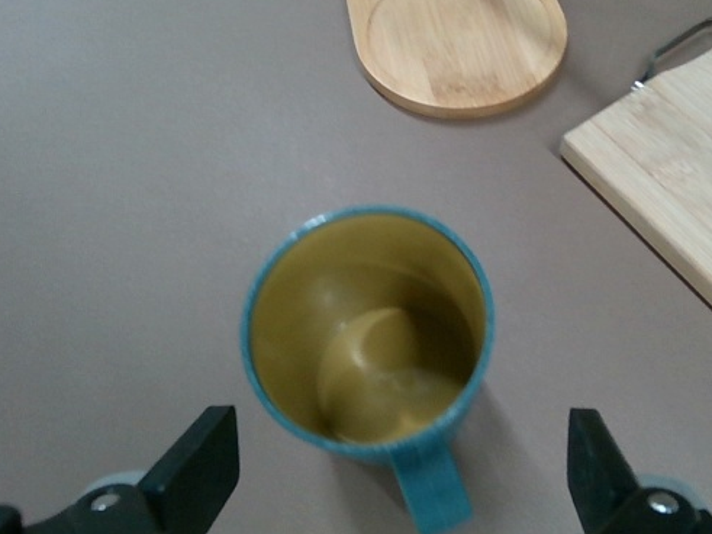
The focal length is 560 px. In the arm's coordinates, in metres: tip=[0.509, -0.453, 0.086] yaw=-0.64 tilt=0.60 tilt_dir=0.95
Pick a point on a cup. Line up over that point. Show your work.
Cup: pixel (367, 331)
Spot straight below the gripper: (403, 440)
Offset right in the image ≈ -0.026 m
Offset up in the image ≈ 0.064 m
Image right, in the arm's axes = (cos(yaw), sin(yaw)) = (cos(-0.64), sin(-0.64)) = (0.802, -0.597)
Image up, in the arm's axes = (-sin(yaw), cos(yaw)) = (0.597, 0.802)
Move = offset right * image right + offset up * image up = -0.026 * (0.802, -0.597) + 0.064 * (0.597, 0.802) = (0.017, 0.067) m
Target = tip + move = (0.509, -0.453) + (0.017, 0.067) = (0.526, -0.386) m
Length of the move = sqrt(0.017^2 + 0.067^2) = 0.069 m
Lined up to begin with (within 0.02 m)? 0.069 >= 0.02, so no
